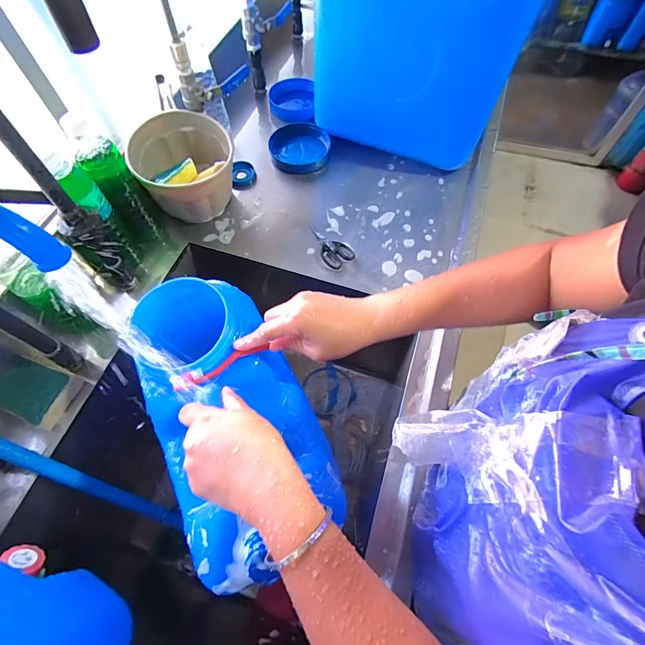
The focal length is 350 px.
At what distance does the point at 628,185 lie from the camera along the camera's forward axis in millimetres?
1893

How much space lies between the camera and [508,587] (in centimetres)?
20.5

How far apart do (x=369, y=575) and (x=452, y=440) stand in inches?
4.65

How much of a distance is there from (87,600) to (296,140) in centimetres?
77.4

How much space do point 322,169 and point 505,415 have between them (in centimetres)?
59.1

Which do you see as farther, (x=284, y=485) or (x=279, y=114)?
(x=279, y=114)

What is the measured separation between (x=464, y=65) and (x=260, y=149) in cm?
50.9

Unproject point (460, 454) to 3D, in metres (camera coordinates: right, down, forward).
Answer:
(0.099, 0.095, 0.254)

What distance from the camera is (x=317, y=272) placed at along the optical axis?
59.2 cm

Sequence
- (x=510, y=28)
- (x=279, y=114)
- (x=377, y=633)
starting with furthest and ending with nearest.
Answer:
(x=279, y=114) > (x=510, y=28) > (x=377, y=633)

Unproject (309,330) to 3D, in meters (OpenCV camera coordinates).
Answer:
(-0.013, 0.009, 0.353)

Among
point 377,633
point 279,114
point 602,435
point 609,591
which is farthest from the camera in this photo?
point 279,114

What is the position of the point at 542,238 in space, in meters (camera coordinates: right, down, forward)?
(1.100, -0.421, 1.803)

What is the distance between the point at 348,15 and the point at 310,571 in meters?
0.714

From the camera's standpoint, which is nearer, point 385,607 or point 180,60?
point 385,607

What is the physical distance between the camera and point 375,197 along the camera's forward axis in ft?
2.233

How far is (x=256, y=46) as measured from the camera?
0.734 m

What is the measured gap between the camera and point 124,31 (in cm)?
60.1

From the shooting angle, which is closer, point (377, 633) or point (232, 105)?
point (377, 633)

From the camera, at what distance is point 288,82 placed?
0.786 metres

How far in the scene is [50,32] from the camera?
1.813 ft

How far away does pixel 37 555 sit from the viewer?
36.6 cm

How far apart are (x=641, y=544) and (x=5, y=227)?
13.18 inches
